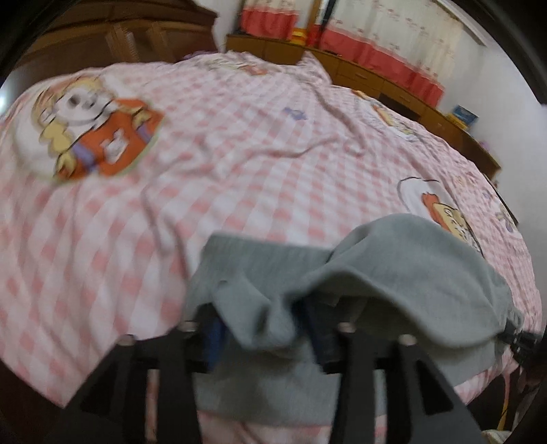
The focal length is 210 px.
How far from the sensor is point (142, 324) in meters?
0.123

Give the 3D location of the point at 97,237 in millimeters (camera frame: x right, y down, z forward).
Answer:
(-141, 3, 136)

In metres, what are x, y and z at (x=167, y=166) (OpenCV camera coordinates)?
(-0.112, -0.077, 0.213)

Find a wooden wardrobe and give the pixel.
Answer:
(113, 34)

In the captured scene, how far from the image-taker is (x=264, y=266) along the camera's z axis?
0.491 ft

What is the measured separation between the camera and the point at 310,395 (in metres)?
0.118

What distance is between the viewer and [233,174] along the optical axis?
0.246 metres

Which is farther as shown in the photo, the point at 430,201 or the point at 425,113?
the point at 425,113

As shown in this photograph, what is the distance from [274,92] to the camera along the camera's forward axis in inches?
17.83

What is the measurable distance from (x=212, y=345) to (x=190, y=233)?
0.102 m

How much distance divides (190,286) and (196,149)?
18.3 centimetres

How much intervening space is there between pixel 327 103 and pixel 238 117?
34.6cm

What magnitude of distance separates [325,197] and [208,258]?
0.175 metres

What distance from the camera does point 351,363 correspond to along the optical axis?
0.181ft

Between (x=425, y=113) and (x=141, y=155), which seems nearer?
(x=141, y=155)

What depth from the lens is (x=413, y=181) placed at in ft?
1.224

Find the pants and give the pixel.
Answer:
(392, 266)

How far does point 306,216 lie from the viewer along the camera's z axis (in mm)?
210

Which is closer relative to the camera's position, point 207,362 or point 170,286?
point 207,362
